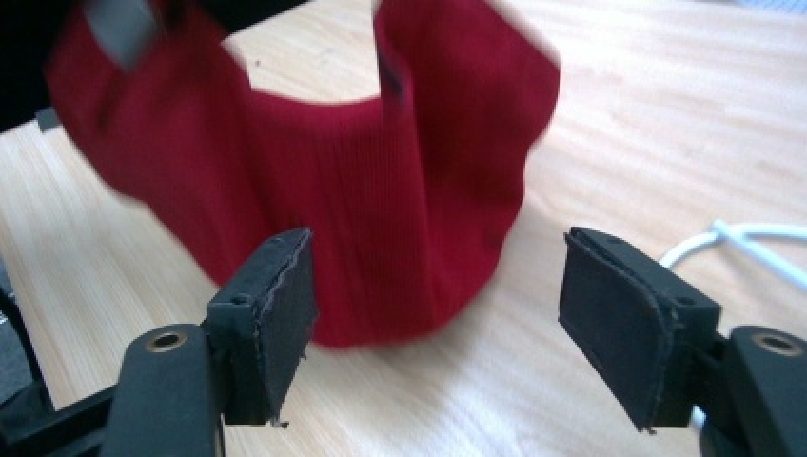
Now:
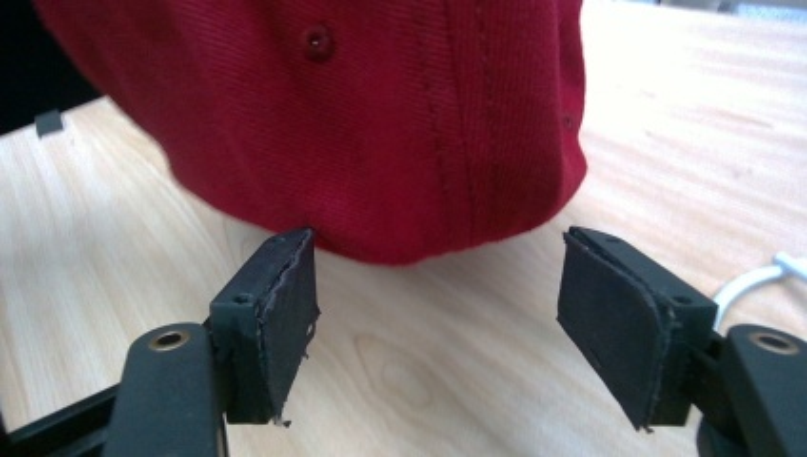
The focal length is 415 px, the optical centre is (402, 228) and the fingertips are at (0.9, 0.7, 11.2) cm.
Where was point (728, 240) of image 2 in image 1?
[676, 211]
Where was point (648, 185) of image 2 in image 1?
[611, 164]
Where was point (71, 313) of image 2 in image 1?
[95, 293]
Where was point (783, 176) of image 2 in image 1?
[728, 153]
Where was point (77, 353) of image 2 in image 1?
[105, 327]
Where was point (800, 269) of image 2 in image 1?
[732, 234]
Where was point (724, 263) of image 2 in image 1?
[671, 231]
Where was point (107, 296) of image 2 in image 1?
[126, 278]
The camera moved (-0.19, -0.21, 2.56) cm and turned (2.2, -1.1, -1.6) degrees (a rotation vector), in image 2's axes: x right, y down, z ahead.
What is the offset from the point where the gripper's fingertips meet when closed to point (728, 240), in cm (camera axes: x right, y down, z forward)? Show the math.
Match in image 1: (676, 211)
Lens distortion: small
Without the rotation = (676, 211) rotated by (-2.2, 1.1, 1.6) degrees = (688, 235)
Disparity in x = 688 - 728 = -40 px
Pixels from centre = 688 - 402 = 286 px
Depth = (focal length * move right - pixels from centre * move ahead) / disparity = (415 * (-0.19) - 286 * 2.56) / (-40) = (-78.85 - 732.16) / (-40) = -811.01 / (-40) = 20.3 cm
Right of the camera: about 16.1 cm
Down from the camera: about 0.6 cm
From the fingertips = (right, down, depth) - fingertips = (16.1, 0.6, 20.3) - (0.9, 0.7, 11.2) = (15.2, -0.1, 9.1) cm
Between the fingers? no
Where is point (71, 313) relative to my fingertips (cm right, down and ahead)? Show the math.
Match in image 1: (95, 293)
Lens distortion: small
Without the rotation = (95, 293) rotated by (-2.2, 1.1, 1.6) degrees = (103, 300)
Disparity in x = 103 - 71 = 32 px
Pixels from centre = 103 - 402 = -299 px
Depth = (focal length * move right - pixels from centre * move ahead) / disparity = (415 * (-0.19) - (-299) * 2.56) / 32 = (-78.85 - (-765.44)) / 32 = 686.59 / 32 = 21.5 cm
Right of the camera: about -17.4 cm
Down from the camera: about 4.4 cm
From the fingertips = (right, down, depth) - fingertips = (-17.4, 4.4, 21.5) - (0.9, 0.7, 11.2) = (-18.3, 3.7, 10.3) cm
Between the fingers? no
